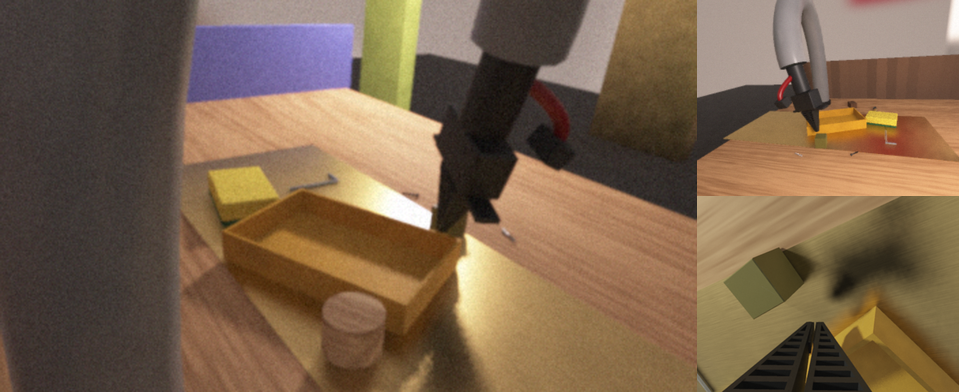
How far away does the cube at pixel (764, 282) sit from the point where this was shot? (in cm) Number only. 10.6
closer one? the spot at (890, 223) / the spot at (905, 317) spot at (890, 223)
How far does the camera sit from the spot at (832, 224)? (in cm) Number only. 11.2
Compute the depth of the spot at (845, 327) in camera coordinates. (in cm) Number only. 14.0
